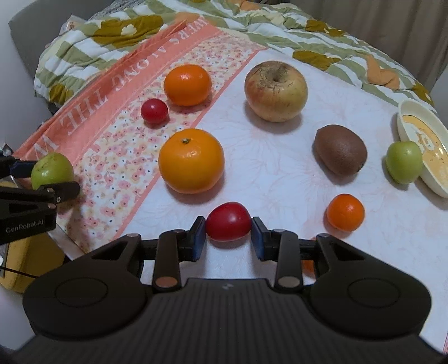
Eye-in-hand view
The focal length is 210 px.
With the camera turning rightward, would whatever is at the centre of the current view leave the shot earlier or later than the kiwi? Answer: earlier
Seen from the camera, does reaching the kiwi from its right put the hand between the big orange at (192, 156) and the kiwi? Answer: no
Turn the image a quarter turn anticlockwise: which of the red oval fruit at (227, 223) or the big orange at (192, 156) is then nearer the right-hand edge? Answer: the red oval fruit
If the picture were mirrored top-to-bottom, would the red oval fruit at (227, 223) then sit nearer the bottom edge than the big orange at (192, 156)? Answer: no
